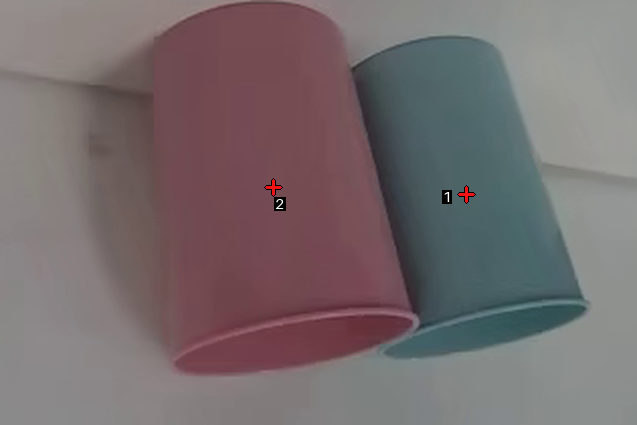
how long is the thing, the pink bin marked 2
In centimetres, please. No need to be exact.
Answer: 27 centimeters
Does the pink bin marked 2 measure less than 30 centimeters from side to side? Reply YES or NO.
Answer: YES
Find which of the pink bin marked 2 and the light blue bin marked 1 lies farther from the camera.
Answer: The light blue bin
